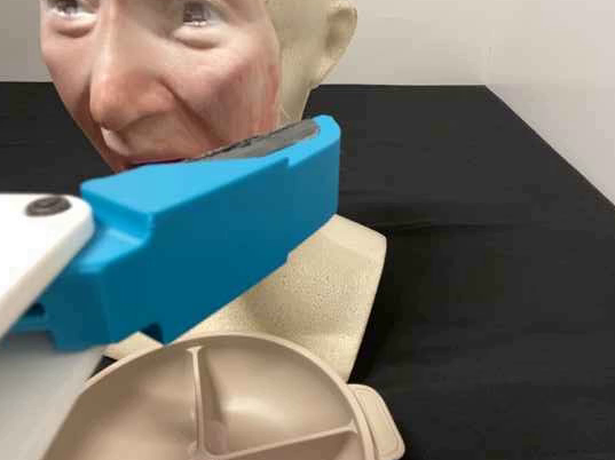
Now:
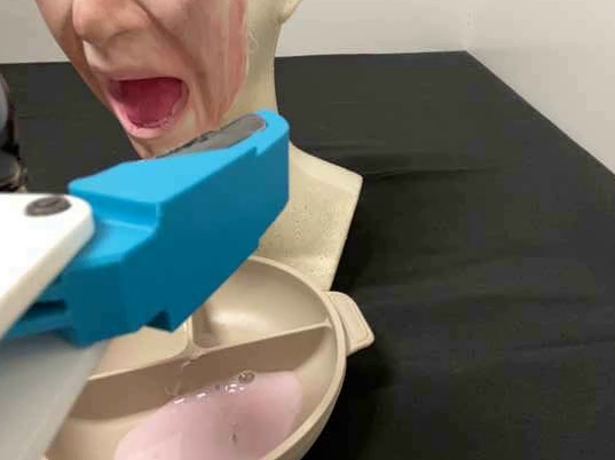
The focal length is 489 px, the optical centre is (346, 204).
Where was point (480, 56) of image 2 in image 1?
[500, 92]
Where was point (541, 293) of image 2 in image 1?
[581, 382]
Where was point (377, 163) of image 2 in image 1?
[397, 214]
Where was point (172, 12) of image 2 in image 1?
[201, 94]
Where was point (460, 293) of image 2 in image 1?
[493, 378]
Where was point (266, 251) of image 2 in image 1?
[283, 327]
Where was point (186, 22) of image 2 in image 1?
[215, 105]
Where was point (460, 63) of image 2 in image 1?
[480, 100]
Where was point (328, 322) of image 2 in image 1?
[353, 425]
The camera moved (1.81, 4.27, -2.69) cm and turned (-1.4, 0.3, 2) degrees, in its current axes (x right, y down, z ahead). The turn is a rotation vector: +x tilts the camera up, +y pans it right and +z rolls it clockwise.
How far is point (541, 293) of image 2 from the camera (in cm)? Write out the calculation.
Match in image 1: (581, 382)
Lens distortion: small
Corrected for the turn = (581, 382) rotated by (1.4, -0.3, -2) degrees = (582, 360)
Parallax in y = 360 - 293 = 67 px
Pixels from centre = 360 - 204 = 156 px
Depth = (focal length * move down - pixels from centre * move ahead) / parallax = (489 * 4.27 - 156 * (-2.69)) / 67 = (2088.03 - (-419.64)) / 67 = 2507.67 / 67 = 37.4 cm
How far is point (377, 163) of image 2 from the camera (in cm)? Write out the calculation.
Match in image 1: (397, 214)
Lens distortion: small
Corrected for the turn = (397, 214) rotated by (1.4, -0.3, -2) degrees = (395, 200)
Parallax in y = 200 - 163 = 37 px
Pixels from centre = 200 - 204 = -4 px
Depth = (focal length * move down - pixels from centre * move ahead) / parallax = (489 * 4.27 - (-4) * (-2.69)) / 37 = (2088.03 - 10.76) / 37 = 2077.27 / 37 = 56.1 cm
